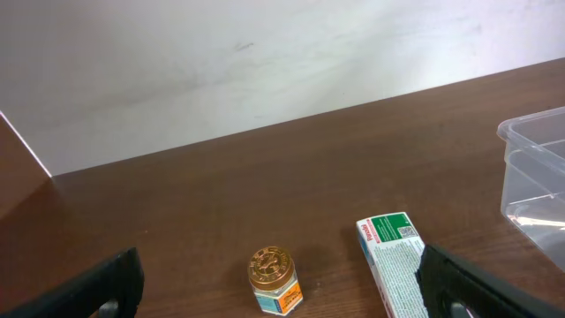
**Question:** How far are the fingers' ends from the box at (391, 242) in centimeters?
**Answer:** 20.0 cm, roughly.

**Question:** Quick check: fingertips to the small gold-lidded jar, along the approach axis, how far in centimeters?
**Answer:** Around 9.6 cm forward.

**Question:** Tell me the horizontal and vertical moves to align the end effector with the small gold-lidded jar. Answer in centimeters.
**Answer:** It needs 0.7 cm to the left and 11.8 cm down.

